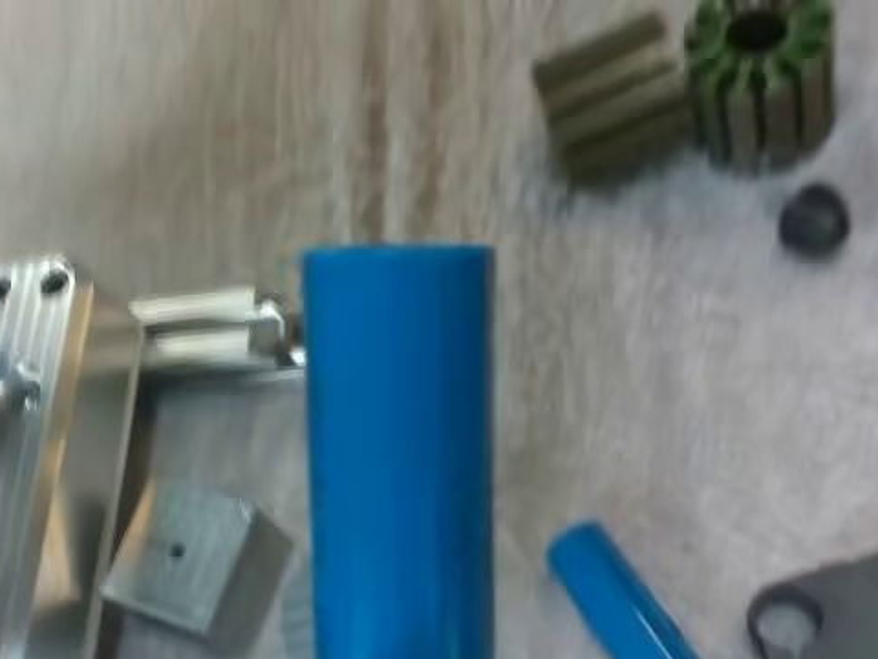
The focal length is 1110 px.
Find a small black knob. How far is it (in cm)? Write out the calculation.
Position in the image: (813, 220)
Edge pixels: (790, 199), (838, 246)
Apparent size = sqrt((838 - 790)^2 + (246 - 199)^2) = 67 px
Physical size: about 1.8 cm
Distance from the camera = focal length * physical size / apparent size = 1110 * 1.8 / 67 = 29.8 cm
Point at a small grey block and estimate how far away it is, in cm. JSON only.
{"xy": [196, 566], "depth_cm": 32.5}
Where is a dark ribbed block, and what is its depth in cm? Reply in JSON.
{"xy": [608, 94], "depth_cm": 33.2}
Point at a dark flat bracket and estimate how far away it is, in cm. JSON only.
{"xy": [845, 632], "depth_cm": 26.8}
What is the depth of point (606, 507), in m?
0.315
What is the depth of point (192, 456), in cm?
37.5
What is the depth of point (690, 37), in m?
0.315
